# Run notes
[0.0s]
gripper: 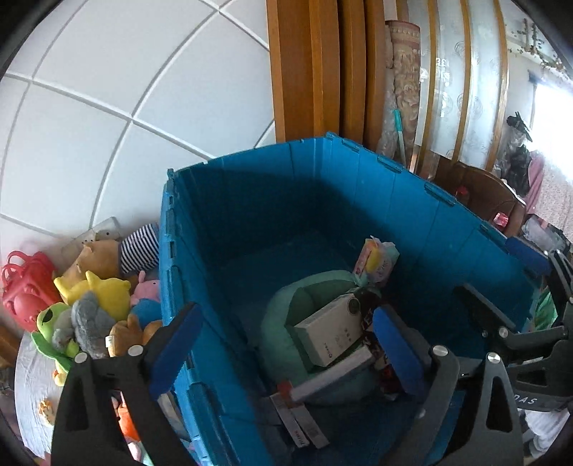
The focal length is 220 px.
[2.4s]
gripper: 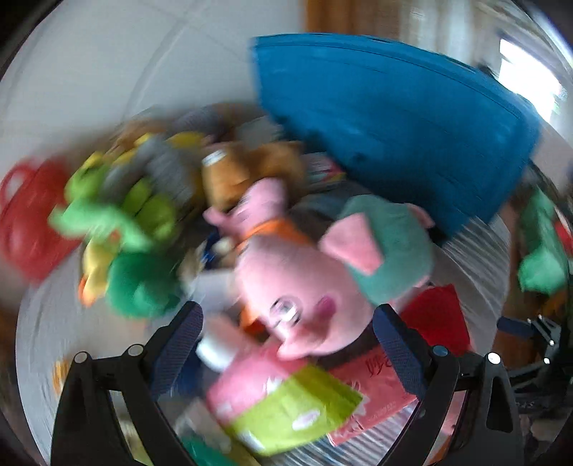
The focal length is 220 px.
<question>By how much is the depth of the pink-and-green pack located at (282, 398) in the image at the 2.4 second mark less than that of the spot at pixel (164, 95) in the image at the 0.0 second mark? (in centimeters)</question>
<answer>29.0</answer>
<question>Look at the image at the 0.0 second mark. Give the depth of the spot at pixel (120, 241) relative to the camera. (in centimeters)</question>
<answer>55.2</answer>
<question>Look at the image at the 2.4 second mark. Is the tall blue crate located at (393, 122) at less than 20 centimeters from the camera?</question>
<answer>No.</answer>
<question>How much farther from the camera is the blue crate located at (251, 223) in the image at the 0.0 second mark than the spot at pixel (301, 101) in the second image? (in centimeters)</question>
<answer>20.1</answer>
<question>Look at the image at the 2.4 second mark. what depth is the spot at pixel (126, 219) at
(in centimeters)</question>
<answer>20.8</answer>
